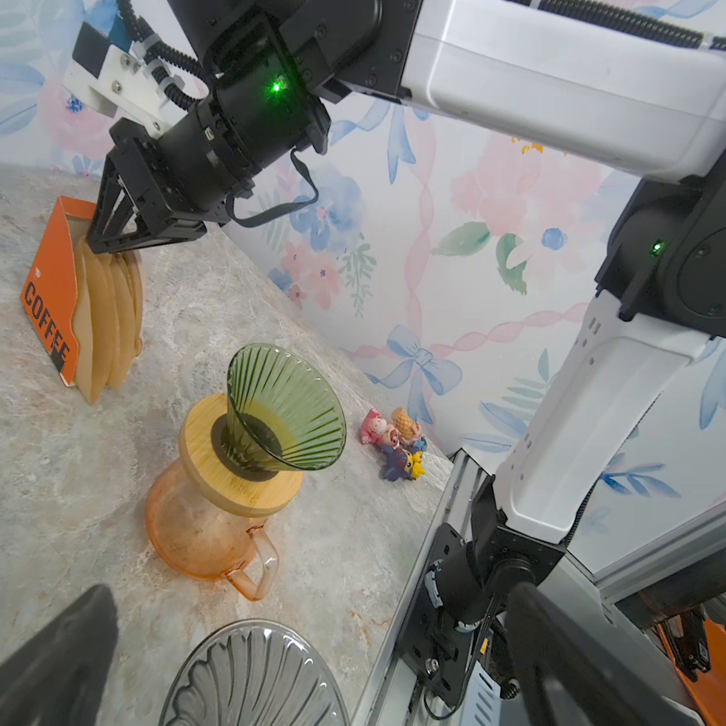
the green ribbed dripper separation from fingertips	229 mm
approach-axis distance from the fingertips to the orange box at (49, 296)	310 mm
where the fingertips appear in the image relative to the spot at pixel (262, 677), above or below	Above
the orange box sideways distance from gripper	Left: 244 mm
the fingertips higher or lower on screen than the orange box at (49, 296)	Lower
